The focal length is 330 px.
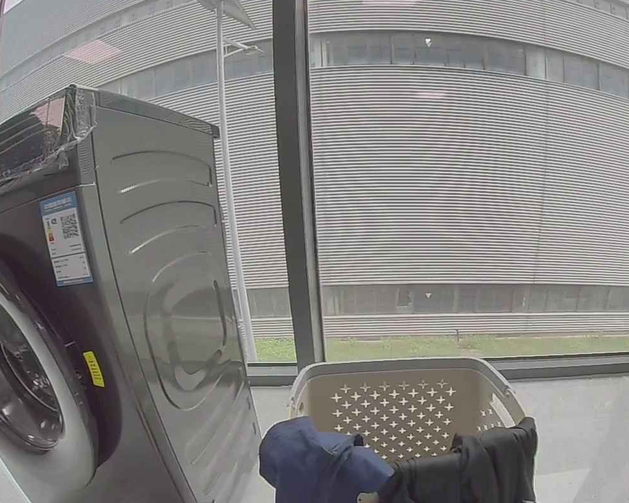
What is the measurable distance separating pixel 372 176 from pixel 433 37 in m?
0.500

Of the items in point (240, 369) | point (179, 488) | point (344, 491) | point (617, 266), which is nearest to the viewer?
point (344, 491)

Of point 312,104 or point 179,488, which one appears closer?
point 179,488

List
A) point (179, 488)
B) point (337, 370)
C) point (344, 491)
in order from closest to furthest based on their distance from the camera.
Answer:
point (344, 491) → point (179, 488) → point (337, 370)

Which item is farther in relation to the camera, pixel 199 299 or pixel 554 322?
pixel 554 322

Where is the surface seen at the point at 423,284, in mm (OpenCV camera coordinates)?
(379, 106, 1120)

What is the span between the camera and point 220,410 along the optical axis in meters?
0.628

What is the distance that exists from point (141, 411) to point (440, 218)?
99.9 cm

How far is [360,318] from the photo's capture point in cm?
117.1

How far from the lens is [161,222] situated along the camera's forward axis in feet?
1.695

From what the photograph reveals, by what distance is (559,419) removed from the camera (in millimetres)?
779

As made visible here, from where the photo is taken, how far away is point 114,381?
0.402 meters

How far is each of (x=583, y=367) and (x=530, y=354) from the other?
0.234m

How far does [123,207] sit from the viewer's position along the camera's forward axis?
430 mm

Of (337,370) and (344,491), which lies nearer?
(344,491)

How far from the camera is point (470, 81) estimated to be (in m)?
0.986

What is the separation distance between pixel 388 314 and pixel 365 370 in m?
0.567

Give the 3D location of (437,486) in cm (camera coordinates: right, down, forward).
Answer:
(16.3, 31.1, 35.0)

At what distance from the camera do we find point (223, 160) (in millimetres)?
1111

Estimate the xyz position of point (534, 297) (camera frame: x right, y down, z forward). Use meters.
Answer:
(0.811, 0.136, 1.066)

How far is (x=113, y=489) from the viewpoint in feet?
1.514

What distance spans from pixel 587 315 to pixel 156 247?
1445 millimetres

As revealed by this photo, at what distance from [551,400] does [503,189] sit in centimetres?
75.3
